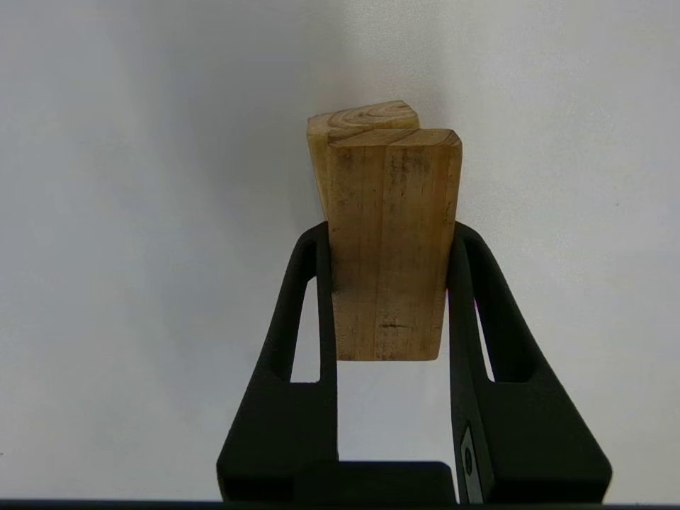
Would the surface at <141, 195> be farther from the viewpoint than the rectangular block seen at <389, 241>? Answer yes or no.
Yes.
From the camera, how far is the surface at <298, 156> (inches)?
Roughly 6.9 in.
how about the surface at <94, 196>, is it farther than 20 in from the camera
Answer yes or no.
No.
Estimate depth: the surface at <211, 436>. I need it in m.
Looks like 0.228 m.
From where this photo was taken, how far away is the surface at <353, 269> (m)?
Around 0.128 m.
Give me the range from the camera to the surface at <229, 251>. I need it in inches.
It's 7.5 in away.
